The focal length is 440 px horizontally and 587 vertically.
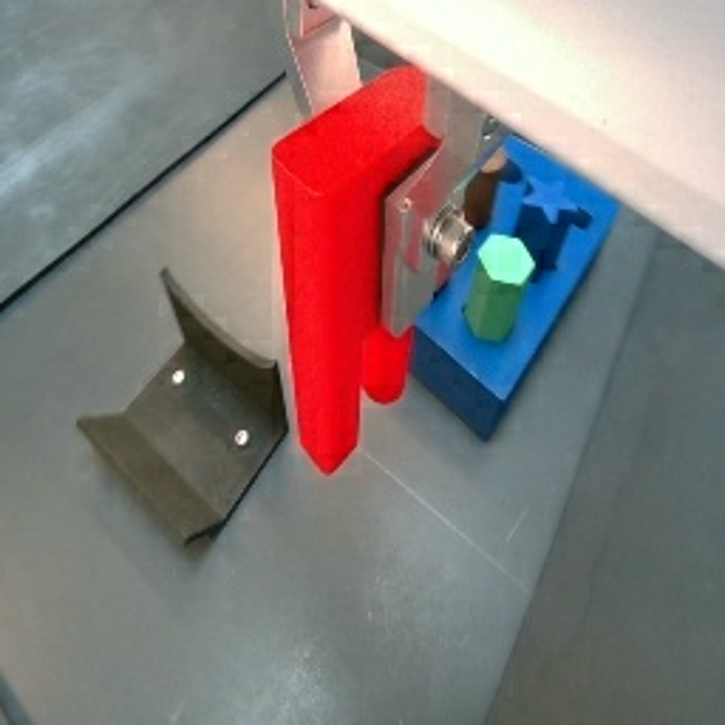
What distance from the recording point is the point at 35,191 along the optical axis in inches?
17.27

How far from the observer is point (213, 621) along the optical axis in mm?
306

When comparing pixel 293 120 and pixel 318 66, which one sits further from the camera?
pixel 293 120

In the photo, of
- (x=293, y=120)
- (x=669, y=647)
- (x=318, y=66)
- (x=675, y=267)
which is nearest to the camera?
(x=318, y=66)

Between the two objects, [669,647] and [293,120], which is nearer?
[669,647]

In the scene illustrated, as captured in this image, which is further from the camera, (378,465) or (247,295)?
(247,295)

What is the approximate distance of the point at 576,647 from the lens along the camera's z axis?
268mm

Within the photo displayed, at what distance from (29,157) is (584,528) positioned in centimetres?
55.9

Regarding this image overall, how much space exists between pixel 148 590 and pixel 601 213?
1.518 ft

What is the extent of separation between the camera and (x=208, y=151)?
538 millimetres

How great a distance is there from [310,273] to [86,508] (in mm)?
318

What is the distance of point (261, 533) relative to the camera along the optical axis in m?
0.334

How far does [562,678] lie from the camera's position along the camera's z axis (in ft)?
0.861

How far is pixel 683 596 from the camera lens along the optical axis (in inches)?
9.69

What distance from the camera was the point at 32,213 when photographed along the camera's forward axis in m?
0.437

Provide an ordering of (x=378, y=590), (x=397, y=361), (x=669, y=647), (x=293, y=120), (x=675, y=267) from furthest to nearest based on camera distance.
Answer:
1. (x=293, y=120)
2. (x=675, y=267)
3. (x=378, y=590)
4. (x=669, y=647)
5. (x=397, y=361)

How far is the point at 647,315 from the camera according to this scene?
0.407 m

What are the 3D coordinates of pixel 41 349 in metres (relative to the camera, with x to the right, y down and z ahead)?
(-0.290, -0.009, 0.406)

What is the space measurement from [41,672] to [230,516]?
0.139m

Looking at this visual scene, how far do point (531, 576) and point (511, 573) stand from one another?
1.4 cm

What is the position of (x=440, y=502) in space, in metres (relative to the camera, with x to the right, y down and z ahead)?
(0.068, 0.082, 0.346)

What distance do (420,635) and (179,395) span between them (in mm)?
241

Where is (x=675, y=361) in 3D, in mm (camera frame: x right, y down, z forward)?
(259, -1, 353)
